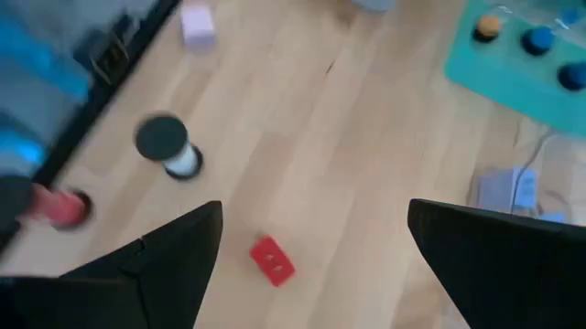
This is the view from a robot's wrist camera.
[request] When you look at this photo, can you tell me which of the two, pixel x=466, y=260 or pixel x=434, y=308, is positioned farther away from the camera that took it?
[reply] pixel x=434, y=308
[request] When you look at this photo, can you tell me which of the two, pixel x=73, y=39 or pixel x=142, y=132, is positioned farther away from the camera that took it?
[reply] pixel x=73, y=39
[request] When you look at this photo, can you tell me which of the two, pixel x=450, y=168 or pixel x=155, y=310, is positioned farther away from the camera that took it?
[reply] pixel x=450, y=168
[request] Where along the depth axis is pixel x=514, y=172, counting from the camera? I need it in cm.
[reply] 34.6
[request] Not the pixel distance, the real one: how far is pixel x=466, y=260 from pixel x=450, y=168? I need it in cm.
[reply] 36.6
